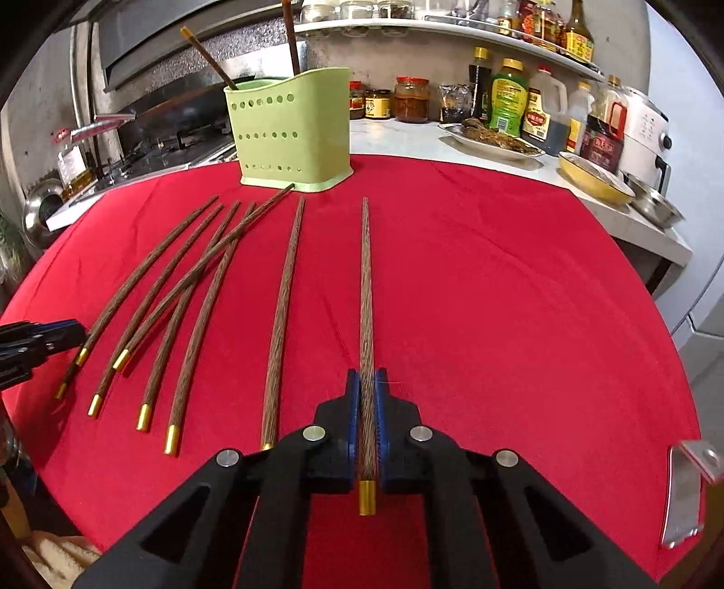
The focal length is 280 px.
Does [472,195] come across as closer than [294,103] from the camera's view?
No

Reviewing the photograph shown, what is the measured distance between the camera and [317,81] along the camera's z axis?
19.6cm

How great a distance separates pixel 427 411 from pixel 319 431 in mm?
69

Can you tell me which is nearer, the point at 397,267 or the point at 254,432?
the point at 254,432

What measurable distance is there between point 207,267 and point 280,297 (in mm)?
84

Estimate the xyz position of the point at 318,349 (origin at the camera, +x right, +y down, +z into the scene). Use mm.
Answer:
(-25, 22, 151)

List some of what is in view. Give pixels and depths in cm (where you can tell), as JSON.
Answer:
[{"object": "holder", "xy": [290, 136], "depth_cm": 24.2}, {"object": "white appliance", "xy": [647, 132]}, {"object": "metal clip", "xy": [683, 494]}]

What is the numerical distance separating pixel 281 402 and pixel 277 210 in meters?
0.20

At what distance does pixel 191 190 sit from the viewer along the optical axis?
323 millimetres

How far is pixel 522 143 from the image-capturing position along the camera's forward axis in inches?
17.09

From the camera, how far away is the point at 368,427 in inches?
4.58

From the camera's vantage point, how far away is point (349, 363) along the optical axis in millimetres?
145

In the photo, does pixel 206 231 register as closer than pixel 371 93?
Yes

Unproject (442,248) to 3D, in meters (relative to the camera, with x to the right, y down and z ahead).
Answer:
(0.062, -0.049, 0.211)

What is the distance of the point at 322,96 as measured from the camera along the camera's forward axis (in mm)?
212

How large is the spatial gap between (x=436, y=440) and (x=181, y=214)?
1.150 feet

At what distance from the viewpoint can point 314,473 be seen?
63 millimetres

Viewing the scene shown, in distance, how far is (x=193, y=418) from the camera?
0.12 m
